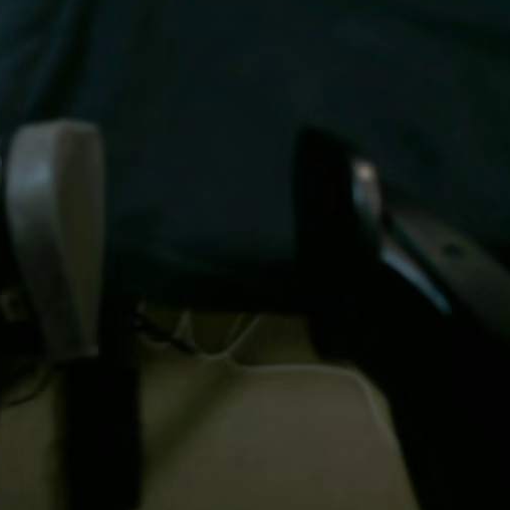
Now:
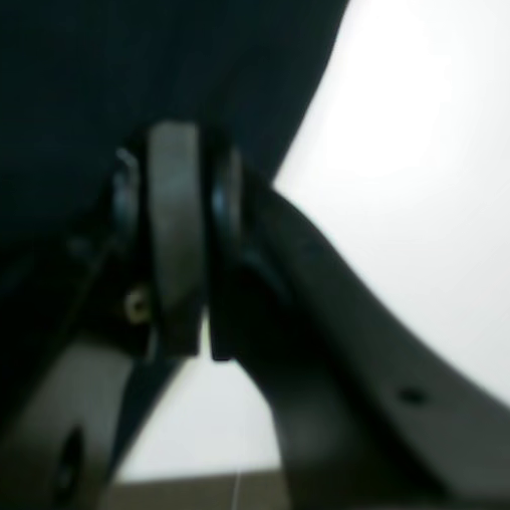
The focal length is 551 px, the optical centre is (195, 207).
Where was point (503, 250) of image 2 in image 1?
out of view
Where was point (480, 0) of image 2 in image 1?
out of view
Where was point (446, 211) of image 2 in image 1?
out of view
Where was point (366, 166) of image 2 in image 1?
out of view
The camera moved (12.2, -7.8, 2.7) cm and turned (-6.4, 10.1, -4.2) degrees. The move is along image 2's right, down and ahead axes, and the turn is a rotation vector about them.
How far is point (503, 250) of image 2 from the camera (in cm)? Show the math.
Same point in image 1: out of view, so can't triangulate
Depth by eye ≈ 17.8 cm
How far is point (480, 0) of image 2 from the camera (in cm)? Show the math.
Same point in image 1: out of view, so can't triangulate
Depth by eye ≈ 16.9 cm
